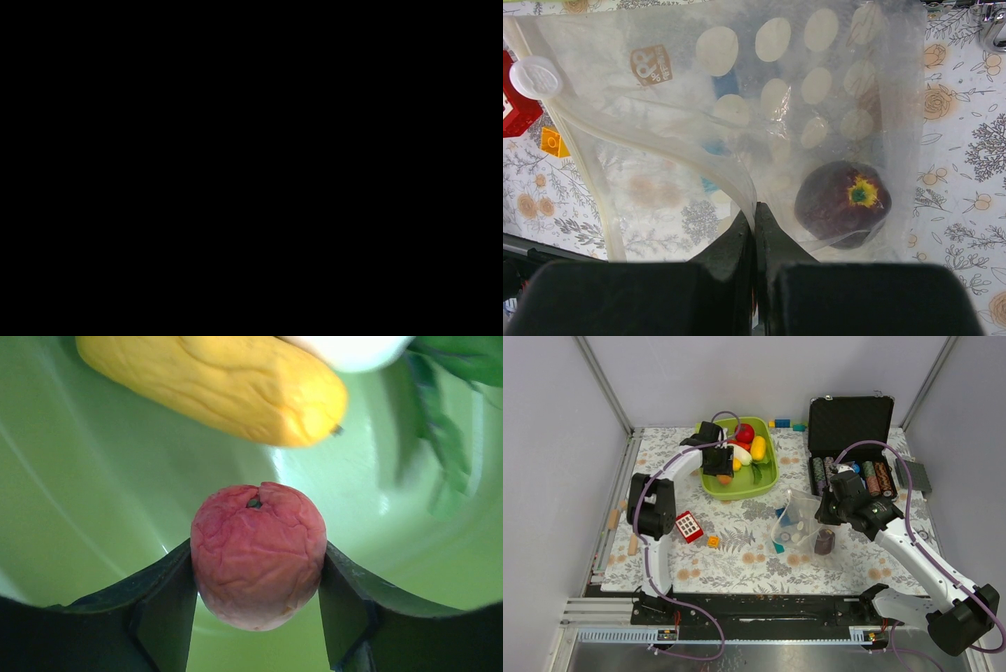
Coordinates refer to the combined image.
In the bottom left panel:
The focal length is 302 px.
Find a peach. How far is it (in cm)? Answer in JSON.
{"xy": [257, 546], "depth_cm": 10.5}
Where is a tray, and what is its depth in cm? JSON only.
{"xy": [70, 497], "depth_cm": 14.5}
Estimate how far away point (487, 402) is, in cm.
18.7
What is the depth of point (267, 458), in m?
0.183
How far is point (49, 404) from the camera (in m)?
0.150
